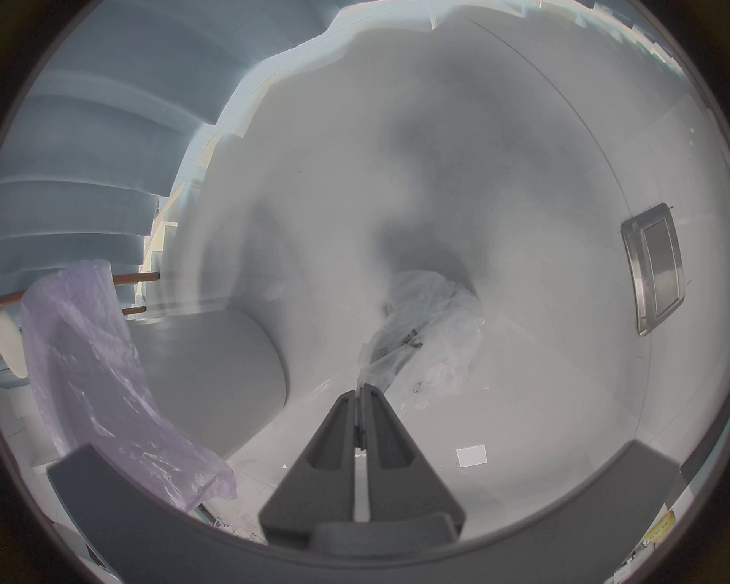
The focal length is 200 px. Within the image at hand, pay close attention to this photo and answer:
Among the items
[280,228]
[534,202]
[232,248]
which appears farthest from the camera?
[232,248]

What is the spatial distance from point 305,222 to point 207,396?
0.656 ft

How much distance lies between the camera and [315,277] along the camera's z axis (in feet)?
0.677

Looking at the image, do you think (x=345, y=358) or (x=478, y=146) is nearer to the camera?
(x=478, y=146)

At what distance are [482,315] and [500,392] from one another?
0.247 ft

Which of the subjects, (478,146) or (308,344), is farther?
(308,344)

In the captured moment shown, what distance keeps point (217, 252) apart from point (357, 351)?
287 mm

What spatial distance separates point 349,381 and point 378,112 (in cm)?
28.6

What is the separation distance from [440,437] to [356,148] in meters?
0.307

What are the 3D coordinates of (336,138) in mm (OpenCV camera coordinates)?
(-31, -167, 178)

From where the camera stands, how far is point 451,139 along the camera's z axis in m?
0.139

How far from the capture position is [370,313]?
0.184m

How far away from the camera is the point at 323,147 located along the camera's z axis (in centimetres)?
18.6

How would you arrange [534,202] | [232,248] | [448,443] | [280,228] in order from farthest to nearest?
[232,248] > [280,228] > [448,443] > [534,202]

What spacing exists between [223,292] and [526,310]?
391mm

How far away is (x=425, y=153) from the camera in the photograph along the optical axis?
0.147m

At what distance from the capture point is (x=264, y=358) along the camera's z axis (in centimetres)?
21.4

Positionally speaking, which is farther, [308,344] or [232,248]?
[232,248]

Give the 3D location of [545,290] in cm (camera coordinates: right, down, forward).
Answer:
(14.3, -0.2, 12.1)

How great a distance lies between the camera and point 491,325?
0.141 metres

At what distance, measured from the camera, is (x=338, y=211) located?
187 mm

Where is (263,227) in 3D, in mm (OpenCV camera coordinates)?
(-133, -84, 232)

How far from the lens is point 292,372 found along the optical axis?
0.761ft
